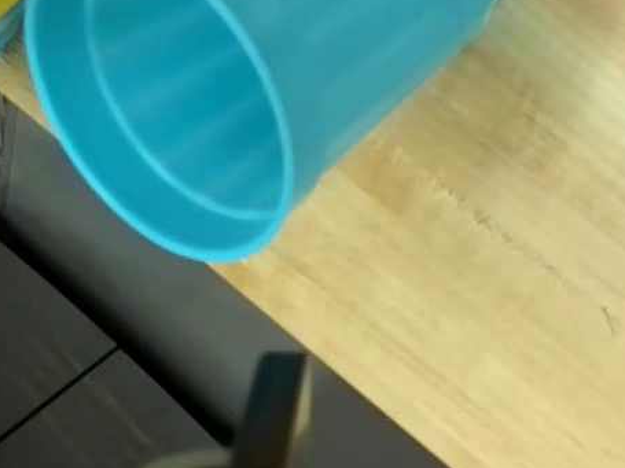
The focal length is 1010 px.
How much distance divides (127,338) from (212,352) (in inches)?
11.59

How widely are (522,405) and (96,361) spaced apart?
6.798 feet

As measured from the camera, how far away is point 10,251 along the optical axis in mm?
2495

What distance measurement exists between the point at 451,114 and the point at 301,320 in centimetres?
13.7

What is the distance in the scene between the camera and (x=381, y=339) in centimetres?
40.1

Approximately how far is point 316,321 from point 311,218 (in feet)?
0.17

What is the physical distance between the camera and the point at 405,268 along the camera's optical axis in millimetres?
372

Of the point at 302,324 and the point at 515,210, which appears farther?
the point at 302,324

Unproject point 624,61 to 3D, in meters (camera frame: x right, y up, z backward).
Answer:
(0.087, 0.048, -0.277)

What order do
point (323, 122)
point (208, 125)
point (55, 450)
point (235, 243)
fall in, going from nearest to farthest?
point (323, 122)
point (235, 243)
point (208, 125)
point (55, 450)

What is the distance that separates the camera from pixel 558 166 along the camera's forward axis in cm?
30.7

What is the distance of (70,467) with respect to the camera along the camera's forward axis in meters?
2.16

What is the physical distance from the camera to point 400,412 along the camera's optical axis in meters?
0.42

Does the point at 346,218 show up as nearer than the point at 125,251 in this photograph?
Yes

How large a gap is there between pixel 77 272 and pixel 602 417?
2.28m

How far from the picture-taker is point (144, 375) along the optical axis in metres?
2.37

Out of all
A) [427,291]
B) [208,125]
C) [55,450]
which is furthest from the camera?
[55,450]

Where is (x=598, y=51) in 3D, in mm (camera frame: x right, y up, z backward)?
(80, 51, -280)

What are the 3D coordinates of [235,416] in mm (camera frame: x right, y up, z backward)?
(-181, -438, -2417)

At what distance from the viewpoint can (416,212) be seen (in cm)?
35.4

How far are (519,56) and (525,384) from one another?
0.423ft

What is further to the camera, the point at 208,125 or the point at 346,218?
the point at 346,218

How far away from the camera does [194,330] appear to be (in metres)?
2.33
